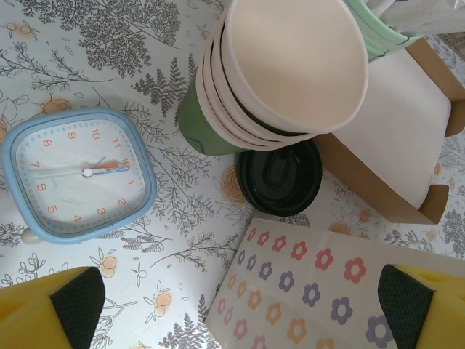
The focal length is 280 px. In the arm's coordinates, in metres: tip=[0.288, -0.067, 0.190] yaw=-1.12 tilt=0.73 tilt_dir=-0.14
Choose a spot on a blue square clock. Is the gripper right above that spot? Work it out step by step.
Blue square clock: pixel (80, 174)
Going straight down, the gripper lands at: (150, 238)
Error right in the picture ≈ -0.057 m
Error up in the picture ≈ 0.051 m
Picture right, in the arm's axes = (cos(yaw), sin(yaw)) = (cos(-1.12), sin(-1.12)) = (0.436, -0.900)
Picture up, in the arm's axes = (-sin(yaw), cos(yaw)) = (0.900, 0.436)
Move = error right * picture right + error up * picture up = -0.057 * (0.436, -0.900) + 0.051 * (0.900, 0.436) = (0.021, 0.074) m
New position = tip + move = (0.288, -0.067) + (0.021, 0.074) = (0.309, 0.007) m
Length of the move = sqrt(0.021^2 + 0.074^2) = 0.077 m
Lined up (within 0.02 m)? 0.077 >= 0.02, so no
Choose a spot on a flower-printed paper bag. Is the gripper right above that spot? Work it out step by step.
Flower-printed paper bag: pixel (299, 289)
Going straight down, the gripper lands at: (150, 238)
Error right in the picture ≈ 0.077 m
Error up in the picture ≈ -0.029 m
Picture right, in the arm's axes = (cos(yaw), sin(yaw)) = (cos(-1.12), sin(-1.12)) = (0.436, -0.900)
Picture up, in the arm's axes = (-sin(yaw), cos(yaw)) = (0.900, 0.436)
Move = error right * picture right + error up * picture up = 0.077 * (0.436, -0.900) + (-0.029) * (0.900, 0.436) = (0.007, -0.082) m
New position = tip + move = (0.288, -0.067) + (0.007, -0.082) = (0.295, -0.149) m
Length of the move = sqrt(0.007^2 + (-0.082)^2) = 0.082 m
Lined up (within 0.02 m)? 0.082 >= 0.02, so no
